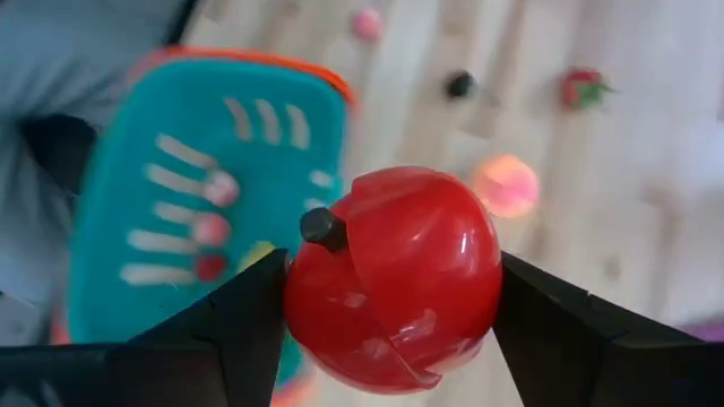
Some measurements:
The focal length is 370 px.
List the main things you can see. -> Shiny red round object, gripper fingers, teal basket, small round items, strawberry-like item, wooden surface
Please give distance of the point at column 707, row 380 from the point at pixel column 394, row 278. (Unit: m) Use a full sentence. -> The distance from the point at column 707, row 380 to the point at pixel column 394, row 278 is 0.050 m.
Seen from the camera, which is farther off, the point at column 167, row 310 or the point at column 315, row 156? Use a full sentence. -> Between the point at column 167, row 310 and the point at column 315, row 156, the one lying at greater depth is the point at column 315, row 156.
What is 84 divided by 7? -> 12
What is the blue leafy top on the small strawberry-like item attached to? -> The leafy top is green, not blue, and it is attached to a small red strawberry-like item.
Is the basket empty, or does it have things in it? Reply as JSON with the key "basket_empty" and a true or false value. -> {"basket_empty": false}
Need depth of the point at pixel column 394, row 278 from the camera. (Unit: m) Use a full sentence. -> The point at pixel column 394, row 278 appears at a camera distance of 0.080 m.
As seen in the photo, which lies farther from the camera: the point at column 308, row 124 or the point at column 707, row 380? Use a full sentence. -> Of the point at column 308, row 124 and the point at column 707, row 380, the more remote from the camera is the point at column 308, row 124.
